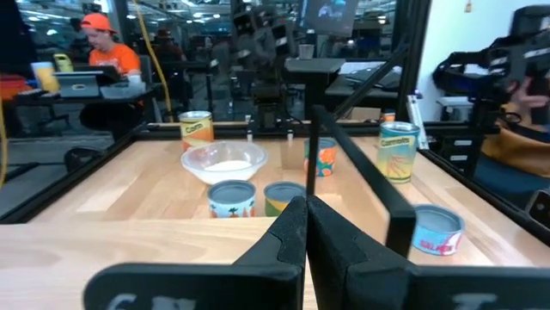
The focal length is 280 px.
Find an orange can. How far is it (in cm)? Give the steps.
Location: (195, 120)
Edges: (181, 132), (212, 127)
Size in the image = √((212 - 181)² + (132 - 127)²) = 31 px
Physical size ≈ 6.4 cm
Depth = focal length × physical size / size in the image = 280 × 6.4 / 31 = 57.8 cm
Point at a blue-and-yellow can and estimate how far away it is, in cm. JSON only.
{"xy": [398, 143], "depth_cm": 48.0}
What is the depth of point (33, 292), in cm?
23.5
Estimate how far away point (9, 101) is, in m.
1.873
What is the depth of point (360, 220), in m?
0.399
